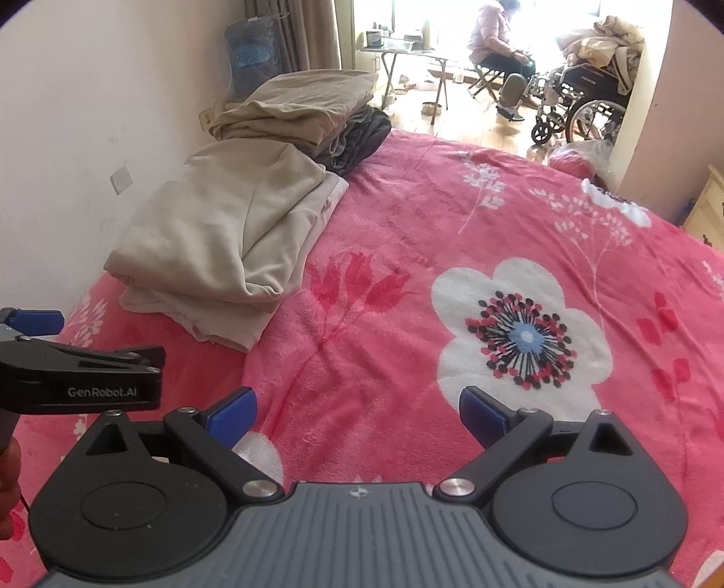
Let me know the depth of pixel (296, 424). 11.3 inches.
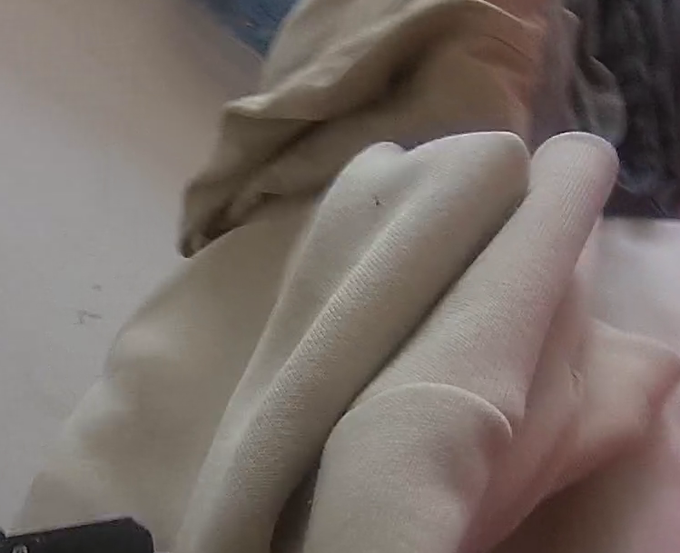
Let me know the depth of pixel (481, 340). 3.6 inches.
